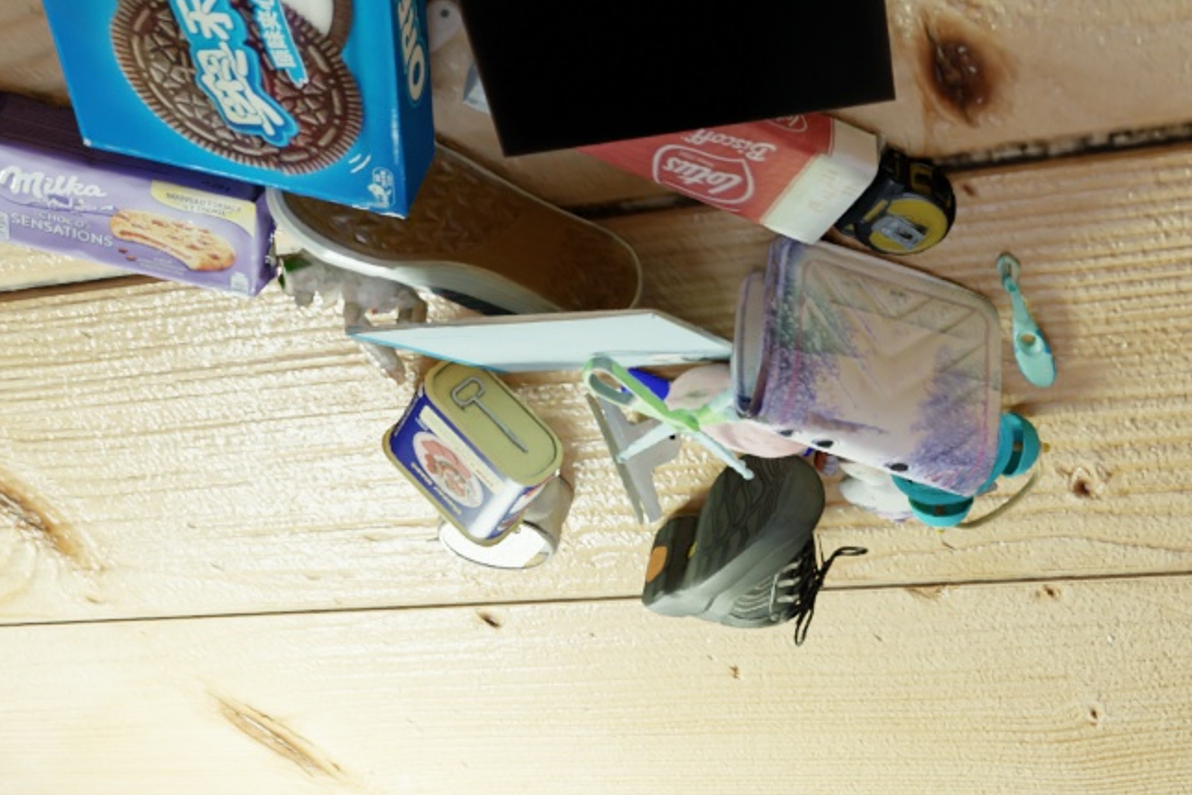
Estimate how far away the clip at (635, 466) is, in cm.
119.4
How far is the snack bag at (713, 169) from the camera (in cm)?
93.2
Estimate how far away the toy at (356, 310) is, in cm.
106.0
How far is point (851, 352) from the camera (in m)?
0.986
